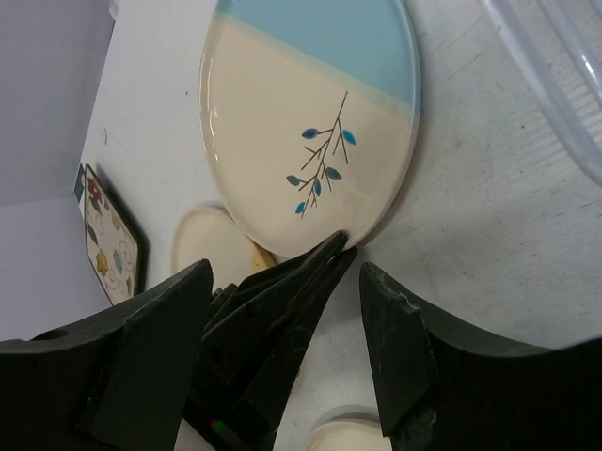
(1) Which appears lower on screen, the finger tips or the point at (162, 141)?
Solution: In the photo, the finger tips appear lower than the point at (162, 141).
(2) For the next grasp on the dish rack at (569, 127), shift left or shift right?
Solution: Looks like right.
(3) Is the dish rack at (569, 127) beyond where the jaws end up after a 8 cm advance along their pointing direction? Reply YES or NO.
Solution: NO
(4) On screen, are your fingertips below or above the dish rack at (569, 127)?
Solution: In the image, the fingertips are below the dish rack at (569, 127).
